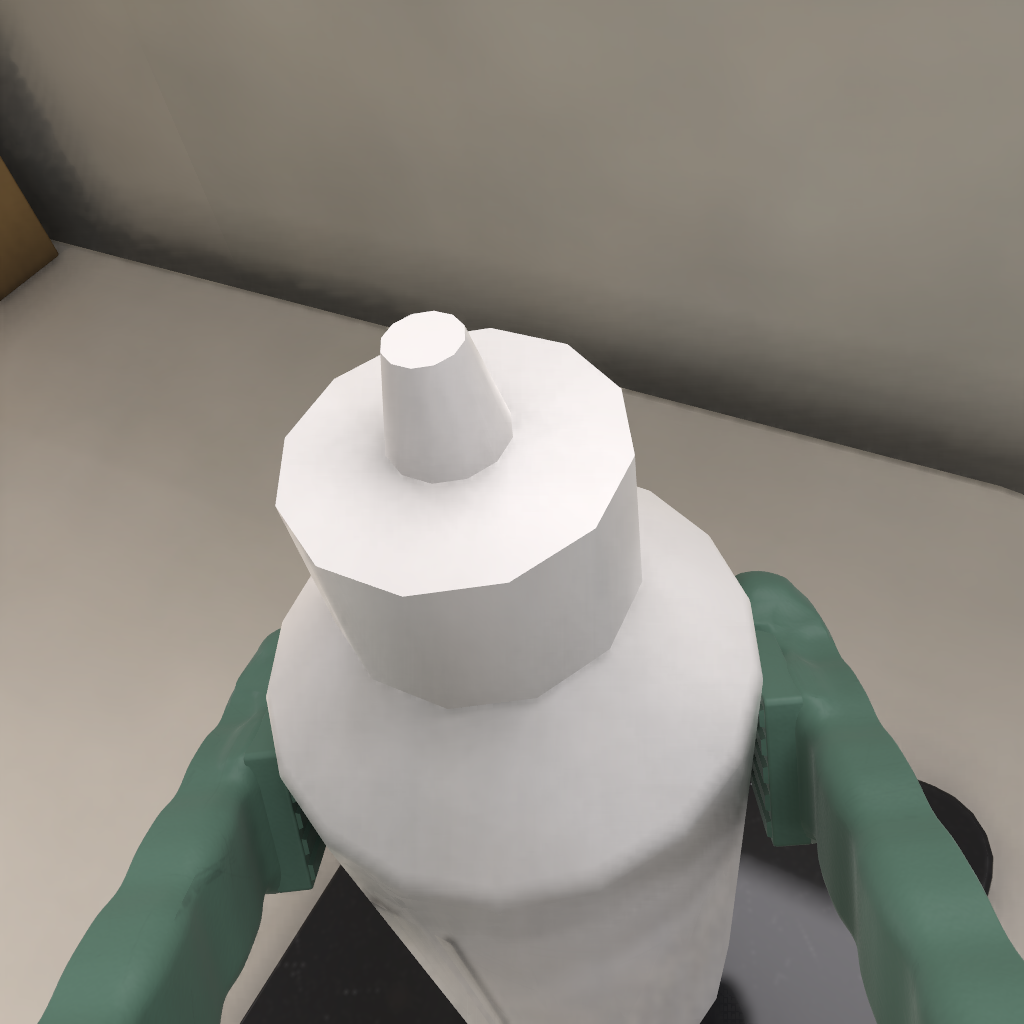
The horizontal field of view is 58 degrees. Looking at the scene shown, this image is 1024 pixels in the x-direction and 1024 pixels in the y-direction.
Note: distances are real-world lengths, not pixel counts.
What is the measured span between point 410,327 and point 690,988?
0.476ft

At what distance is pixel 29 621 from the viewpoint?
1.268ft

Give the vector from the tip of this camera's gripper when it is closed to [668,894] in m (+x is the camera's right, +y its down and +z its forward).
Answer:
(0.018, 0.021, -0.046)

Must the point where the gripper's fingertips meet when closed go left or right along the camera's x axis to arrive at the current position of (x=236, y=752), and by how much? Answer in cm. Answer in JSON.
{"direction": "left", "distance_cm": 4.5}

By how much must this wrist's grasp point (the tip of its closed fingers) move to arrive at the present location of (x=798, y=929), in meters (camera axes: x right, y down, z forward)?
(0.074, 0.082, 0.080)

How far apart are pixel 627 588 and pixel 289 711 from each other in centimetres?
5.1

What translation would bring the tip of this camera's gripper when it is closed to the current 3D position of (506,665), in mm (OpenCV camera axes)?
(-4, -15, -73)

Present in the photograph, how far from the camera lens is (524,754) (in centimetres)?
10.9

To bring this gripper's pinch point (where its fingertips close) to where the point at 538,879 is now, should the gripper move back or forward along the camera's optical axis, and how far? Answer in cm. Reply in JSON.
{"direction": "back", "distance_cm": 6.3}

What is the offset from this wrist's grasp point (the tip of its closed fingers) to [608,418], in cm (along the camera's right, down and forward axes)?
(0.7, -4.2, -7.2)

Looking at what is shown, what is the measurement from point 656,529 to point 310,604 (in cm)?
5.0

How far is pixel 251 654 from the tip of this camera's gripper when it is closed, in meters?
0.21

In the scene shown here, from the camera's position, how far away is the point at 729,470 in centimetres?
38.6

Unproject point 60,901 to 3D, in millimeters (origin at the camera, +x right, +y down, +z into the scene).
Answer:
(-149, 129, 307)

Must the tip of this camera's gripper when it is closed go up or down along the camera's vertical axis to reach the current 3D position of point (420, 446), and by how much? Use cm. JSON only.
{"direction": "up", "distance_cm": 3.9}

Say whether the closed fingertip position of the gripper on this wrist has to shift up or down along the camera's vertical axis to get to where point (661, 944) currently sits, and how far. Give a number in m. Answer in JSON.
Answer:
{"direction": "down", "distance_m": 0.035}

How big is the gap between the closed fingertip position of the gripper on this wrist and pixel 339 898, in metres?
0.14

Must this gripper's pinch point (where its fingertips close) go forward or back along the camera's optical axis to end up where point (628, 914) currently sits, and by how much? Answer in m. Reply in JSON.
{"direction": "back", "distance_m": 0.049}

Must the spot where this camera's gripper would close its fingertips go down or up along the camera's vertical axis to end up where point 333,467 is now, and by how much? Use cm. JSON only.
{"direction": "up", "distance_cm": 3.7}

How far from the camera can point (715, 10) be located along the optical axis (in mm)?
313
